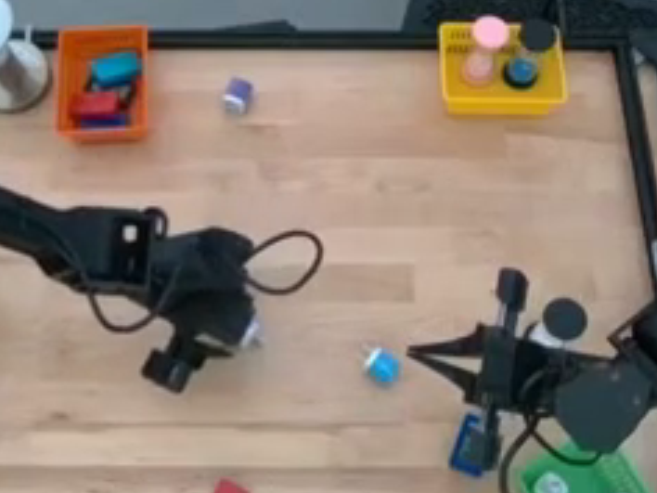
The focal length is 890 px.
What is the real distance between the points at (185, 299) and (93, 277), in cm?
12.4
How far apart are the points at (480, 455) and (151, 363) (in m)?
0.36
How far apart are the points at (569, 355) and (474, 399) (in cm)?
9.0
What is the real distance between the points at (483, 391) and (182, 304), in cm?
31.2
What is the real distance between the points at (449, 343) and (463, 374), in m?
0.03
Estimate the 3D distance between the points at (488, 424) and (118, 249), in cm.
36.9
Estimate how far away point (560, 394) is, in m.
0.75
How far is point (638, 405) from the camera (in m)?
0.66
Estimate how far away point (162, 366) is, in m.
0.93
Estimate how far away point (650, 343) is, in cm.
73.8
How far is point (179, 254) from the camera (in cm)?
82.3
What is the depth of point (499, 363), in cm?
72.1
